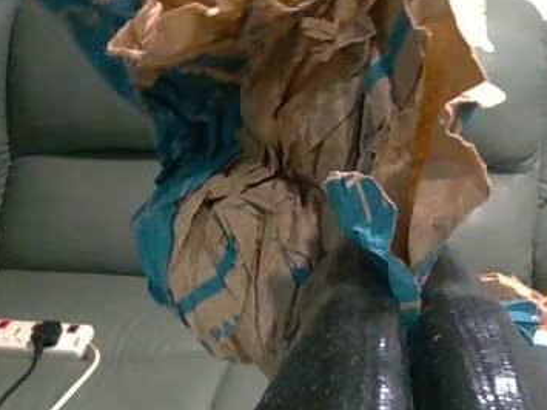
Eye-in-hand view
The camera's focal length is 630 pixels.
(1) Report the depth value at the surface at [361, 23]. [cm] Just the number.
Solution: 10.1
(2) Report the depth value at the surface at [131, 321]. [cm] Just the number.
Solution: 97.2
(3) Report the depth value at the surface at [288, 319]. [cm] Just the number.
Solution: 12.0
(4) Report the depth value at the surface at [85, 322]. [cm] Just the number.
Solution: 96.7
